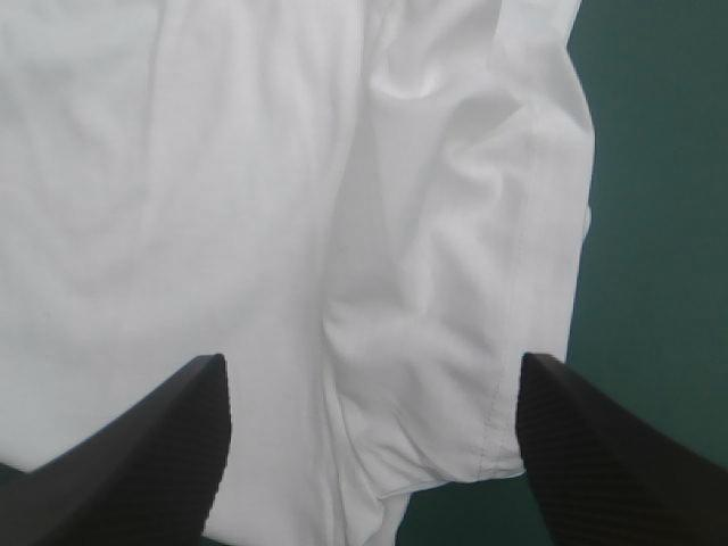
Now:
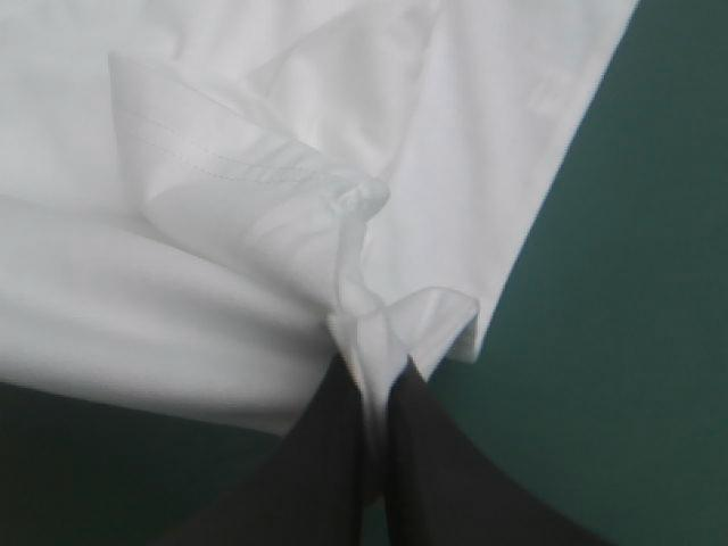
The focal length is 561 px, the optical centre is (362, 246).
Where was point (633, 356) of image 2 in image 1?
[674, 344]
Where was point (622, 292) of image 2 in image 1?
[660, 275]
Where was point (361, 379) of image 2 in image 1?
moved
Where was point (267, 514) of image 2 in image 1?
on the gripper
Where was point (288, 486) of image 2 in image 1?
on the gripper
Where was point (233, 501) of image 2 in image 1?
on the gripper
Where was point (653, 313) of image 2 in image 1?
[697, 295]
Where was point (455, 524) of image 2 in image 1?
on the gripper
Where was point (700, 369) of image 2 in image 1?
out of view
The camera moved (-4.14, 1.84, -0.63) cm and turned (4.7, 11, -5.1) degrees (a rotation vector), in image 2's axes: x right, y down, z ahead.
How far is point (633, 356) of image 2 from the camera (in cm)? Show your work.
Same point in image 1: (674, 344)
Lens distortion: small
Without the rotation = (674, 344) rotated by (-4.7, -11, 5.1) degrees = (539, 404)
Parallax in x = 539 - 633 = -94 px
Pixels from centre = 539 - 362 = 177 px
Depth = (focal length * move right - pixels from centre * move ahead) / parallax = (561 * (-4.14) - 177 * (-0.63)) / (-94) = (-2322.54 - (-111.51)) / (-94) = -2211.03 / (-94) = 23.5 cm
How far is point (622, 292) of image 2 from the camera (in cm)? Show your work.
Same point in image 1: (660, 275)
Lens distortion: small
Without the rotation = (660, 275) rotated by (-4.7, -11, 5.1) degrees = (530, 338)
Parallax in x = 530 - 622 = -92 px
Pixels from centre = 530 - 362 = 168 px
Depth = (focal length * move right - pixels from centre * move ahead) / parallax = (561 * (-4.14) - 168 * (-0.63)) / (-92) = (-2322.54 - (-105.84)) / (-92) = -2216.7 / (-92) = 24.1 cm
